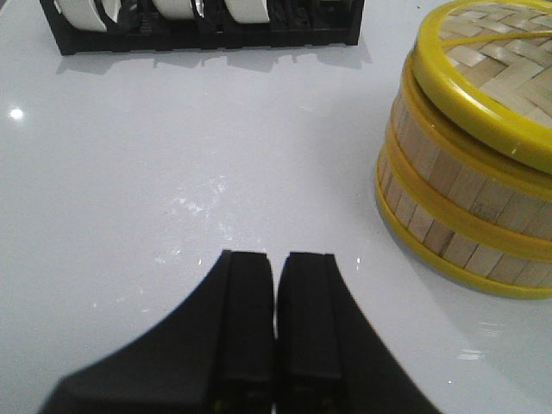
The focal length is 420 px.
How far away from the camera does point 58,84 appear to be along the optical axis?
1.733 feet

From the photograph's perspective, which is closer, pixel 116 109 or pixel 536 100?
pixel 536 100

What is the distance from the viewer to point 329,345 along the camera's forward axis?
0.078 meters

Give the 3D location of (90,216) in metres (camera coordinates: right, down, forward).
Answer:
(-0.170, 0.027, 0.390)

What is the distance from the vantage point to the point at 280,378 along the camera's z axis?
3.04 inches

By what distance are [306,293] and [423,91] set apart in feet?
0.811

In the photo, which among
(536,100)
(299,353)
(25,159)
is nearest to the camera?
(299,353)

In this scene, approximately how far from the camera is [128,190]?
41.2 centimetres

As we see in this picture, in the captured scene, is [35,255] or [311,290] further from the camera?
[35,255]

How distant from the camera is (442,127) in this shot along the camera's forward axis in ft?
0.932

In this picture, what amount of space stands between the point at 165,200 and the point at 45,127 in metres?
0.184

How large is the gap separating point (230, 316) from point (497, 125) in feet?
0.757

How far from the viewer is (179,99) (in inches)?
20.06

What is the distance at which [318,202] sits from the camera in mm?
404

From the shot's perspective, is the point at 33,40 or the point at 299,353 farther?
the point at 33,40

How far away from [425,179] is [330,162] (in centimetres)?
13.6

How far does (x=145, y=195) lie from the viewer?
0.408 m

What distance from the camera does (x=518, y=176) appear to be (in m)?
0.258

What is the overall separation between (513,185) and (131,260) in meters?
0.293

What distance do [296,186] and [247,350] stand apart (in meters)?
0.343

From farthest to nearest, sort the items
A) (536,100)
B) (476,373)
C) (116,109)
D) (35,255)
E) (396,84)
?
(396,84) > (116,109) > (35,255) > (476,373) > (536,100)

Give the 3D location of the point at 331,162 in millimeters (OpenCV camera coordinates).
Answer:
(57, -26, 439)

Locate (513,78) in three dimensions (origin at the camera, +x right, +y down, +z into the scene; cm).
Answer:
(15.7, -7.3, 28.3)
